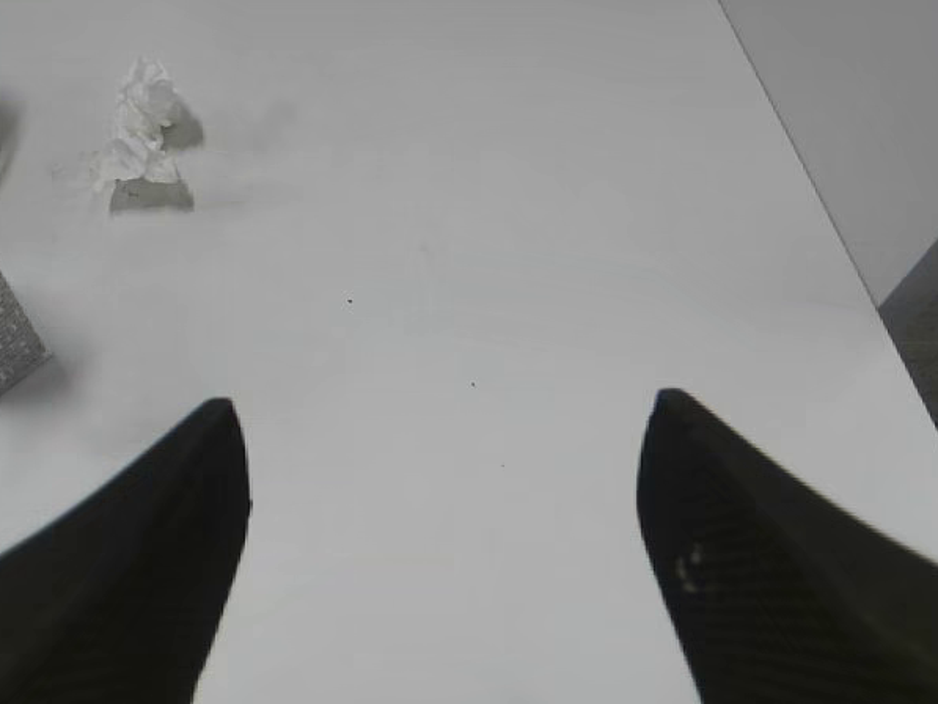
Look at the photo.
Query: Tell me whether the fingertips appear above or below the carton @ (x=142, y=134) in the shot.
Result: Below.
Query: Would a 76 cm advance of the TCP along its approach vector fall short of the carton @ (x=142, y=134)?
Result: No.
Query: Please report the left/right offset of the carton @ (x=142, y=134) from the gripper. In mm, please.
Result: left: 177
